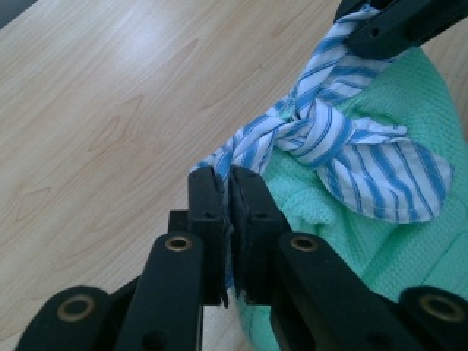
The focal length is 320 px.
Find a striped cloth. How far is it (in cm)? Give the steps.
Pixel: (383, 174)
Opposite edges: (289, 94), (419, 221)
Apparent size = √((419 − 289)² + (221 − 94)²) = 182 px
True size ≈ 7.0 cm
Depth = focal length × true size ÷ apparent size = 320 × 7.0 ÷ 182 = 12.3 cm
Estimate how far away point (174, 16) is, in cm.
28.7
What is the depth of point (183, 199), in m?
0.206
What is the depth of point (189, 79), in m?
0.251
